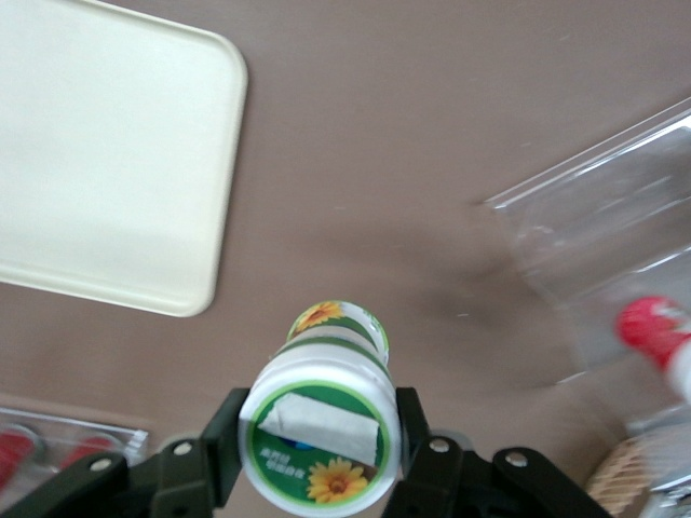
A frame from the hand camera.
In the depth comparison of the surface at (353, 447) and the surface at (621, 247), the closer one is the surface at (353, 447).
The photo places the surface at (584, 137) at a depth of three hundred ninety-four millimetres.
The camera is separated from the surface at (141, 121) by three hundred seventy-four millimetres.
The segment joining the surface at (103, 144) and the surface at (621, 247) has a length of five hundred nineteen millimetres.
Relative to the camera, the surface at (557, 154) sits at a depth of three hundred ninety-eight millimetres.
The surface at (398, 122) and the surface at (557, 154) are one hundred fifty-seven millimetres apart.
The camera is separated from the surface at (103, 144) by three hundred seventy-nine millimetres.
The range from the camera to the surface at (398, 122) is three hundred eighty-four millimetres.
